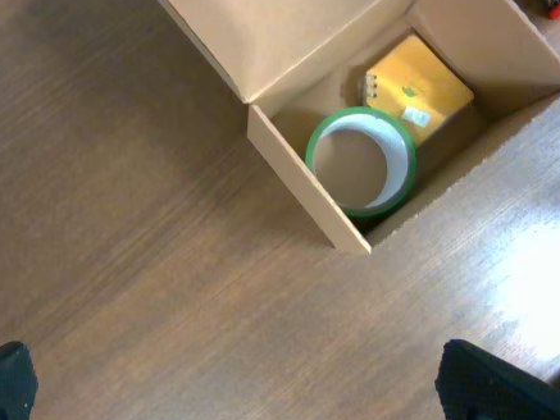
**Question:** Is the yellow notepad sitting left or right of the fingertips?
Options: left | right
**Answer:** right

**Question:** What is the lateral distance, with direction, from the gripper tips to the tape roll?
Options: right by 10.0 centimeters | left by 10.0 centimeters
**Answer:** right by 10.0 centimeters

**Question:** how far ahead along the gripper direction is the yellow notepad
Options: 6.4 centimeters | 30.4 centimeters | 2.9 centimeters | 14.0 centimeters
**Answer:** 30.4 centimeters

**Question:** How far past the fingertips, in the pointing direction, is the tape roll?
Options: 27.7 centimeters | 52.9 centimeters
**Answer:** 27.7 centimeters

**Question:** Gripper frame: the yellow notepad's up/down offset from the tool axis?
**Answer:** Up by 1.3 centimeters.

